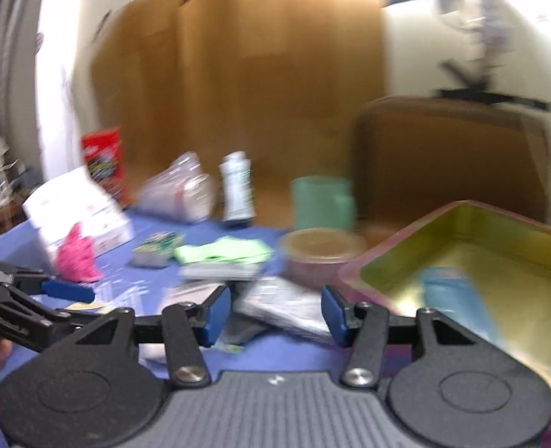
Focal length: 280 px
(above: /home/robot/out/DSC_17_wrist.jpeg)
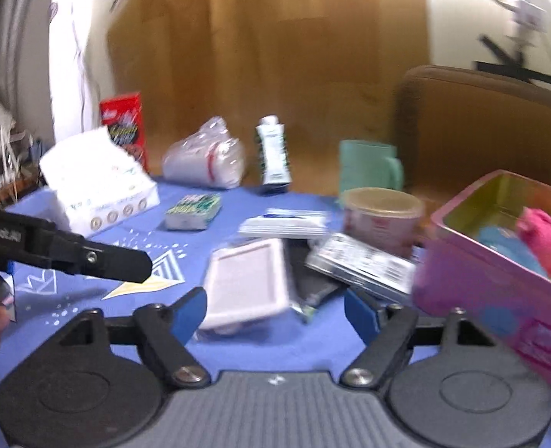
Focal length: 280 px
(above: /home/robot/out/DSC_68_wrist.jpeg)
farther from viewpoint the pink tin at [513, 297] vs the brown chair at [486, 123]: brown chair
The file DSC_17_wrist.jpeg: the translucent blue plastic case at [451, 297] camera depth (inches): 9
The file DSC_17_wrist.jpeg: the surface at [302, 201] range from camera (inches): 16
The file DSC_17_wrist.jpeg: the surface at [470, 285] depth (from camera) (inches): 9
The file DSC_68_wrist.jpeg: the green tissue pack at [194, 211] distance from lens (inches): 13
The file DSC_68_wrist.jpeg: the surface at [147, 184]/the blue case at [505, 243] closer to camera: blue case at [505, 243]
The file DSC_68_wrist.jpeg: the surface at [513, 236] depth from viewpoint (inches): 8
